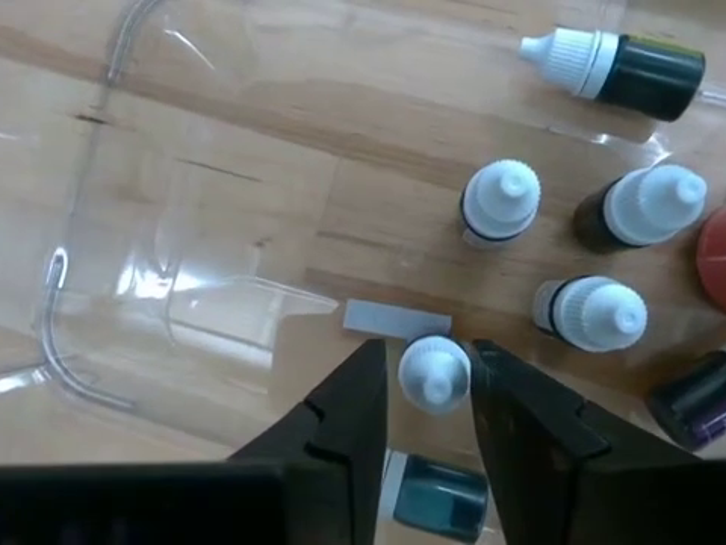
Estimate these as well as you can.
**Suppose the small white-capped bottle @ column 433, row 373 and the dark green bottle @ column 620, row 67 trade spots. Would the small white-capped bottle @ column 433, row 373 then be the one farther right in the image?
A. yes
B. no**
A

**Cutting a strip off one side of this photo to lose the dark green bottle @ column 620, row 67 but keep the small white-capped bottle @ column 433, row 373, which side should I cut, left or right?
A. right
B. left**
A

